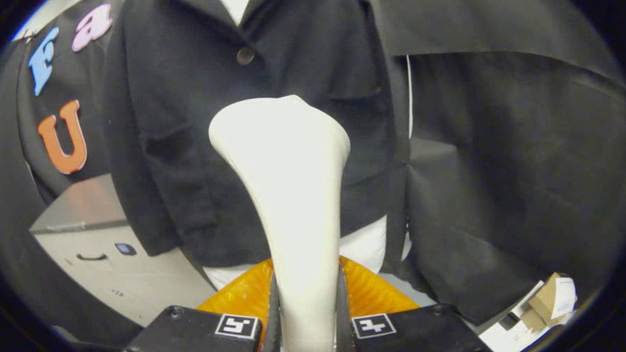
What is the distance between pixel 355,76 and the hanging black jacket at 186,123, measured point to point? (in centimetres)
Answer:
23 cm
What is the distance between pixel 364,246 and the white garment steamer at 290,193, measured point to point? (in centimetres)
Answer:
30 cm
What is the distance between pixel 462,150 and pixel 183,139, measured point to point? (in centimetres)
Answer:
85 cm
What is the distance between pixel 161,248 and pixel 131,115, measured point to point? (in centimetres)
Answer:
23 cm
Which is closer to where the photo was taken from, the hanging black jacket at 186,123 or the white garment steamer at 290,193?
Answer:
the white garment steamer
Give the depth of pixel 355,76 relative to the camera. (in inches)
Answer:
11 in
